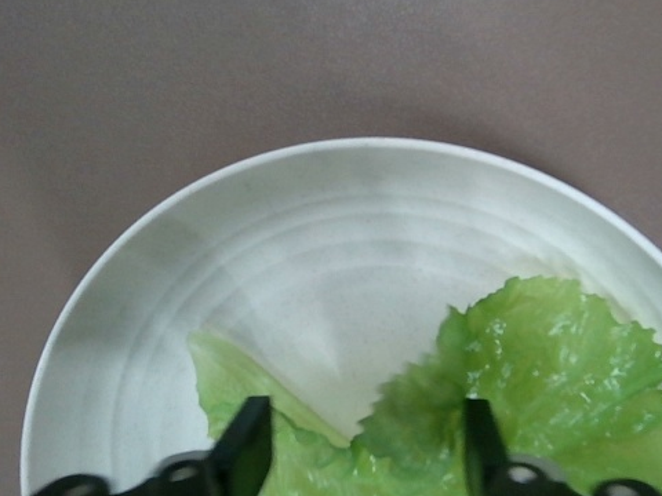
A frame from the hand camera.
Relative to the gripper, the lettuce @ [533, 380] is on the right.
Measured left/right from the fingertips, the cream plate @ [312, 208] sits 0.016 meters left.
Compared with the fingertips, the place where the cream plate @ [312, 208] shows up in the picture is higher.
